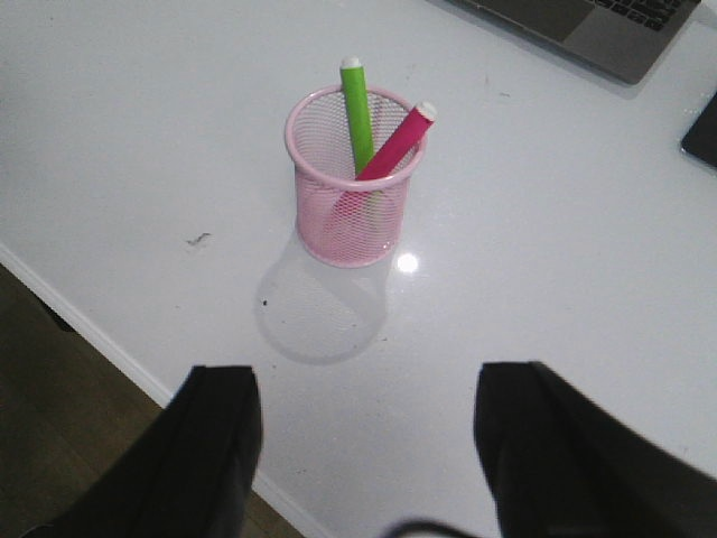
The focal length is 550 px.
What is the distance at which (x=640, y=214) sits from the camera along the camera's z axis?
1.495ft

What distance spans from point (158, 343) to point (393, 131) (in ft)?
0.69

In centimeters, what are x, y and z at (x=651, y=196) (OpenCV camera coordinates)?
(24.9, -5.0, 46.7)

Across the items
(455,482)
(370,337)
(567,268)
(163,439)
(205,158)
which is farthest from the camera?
(205,158)

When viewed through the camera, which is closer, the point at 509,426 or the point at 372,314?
the point at 509,426

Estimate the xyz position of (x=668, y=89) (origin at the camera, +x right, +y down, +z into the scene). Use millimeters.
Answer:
(306, -163, 545)

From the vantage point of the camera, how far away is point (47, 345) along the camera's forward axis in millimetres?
1137

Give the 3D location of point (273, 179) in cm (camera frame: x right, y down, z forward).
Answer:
(-6.7, -6.2, 45.3)

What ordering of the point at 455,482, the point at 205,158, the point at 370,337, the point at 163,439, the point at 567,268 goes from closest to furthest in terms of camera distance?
the point at 163,439 → the point at 455,482 → the point at 370,337 → the point at 567,268 → the point at 205,158

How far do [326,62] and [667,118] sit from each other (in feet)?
1.07

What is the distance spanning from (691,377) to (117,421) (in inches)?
39.13

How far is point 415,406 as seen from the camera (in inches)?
14.09

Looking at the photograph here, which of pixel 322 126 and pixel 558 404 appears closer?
pixel 558 404

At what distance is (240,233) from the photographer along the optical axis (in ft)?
1.39

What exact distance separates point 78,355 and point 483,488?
102.1 cm

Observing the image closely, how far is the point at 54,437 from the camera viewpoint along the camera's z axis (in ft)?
3.42

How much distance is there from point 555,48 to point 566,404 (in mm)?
547

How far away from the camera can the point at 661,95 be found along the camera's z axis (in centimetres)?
53.8

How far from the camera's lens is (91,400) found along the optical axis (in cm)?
108.1

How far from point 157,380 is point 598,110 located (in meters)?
0.45

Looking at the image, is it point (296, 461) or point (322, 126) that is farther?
point (322, 126)

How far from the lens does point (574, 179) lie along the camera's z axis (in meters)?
0.47

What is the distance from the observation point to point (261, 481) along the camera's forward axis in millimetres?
328
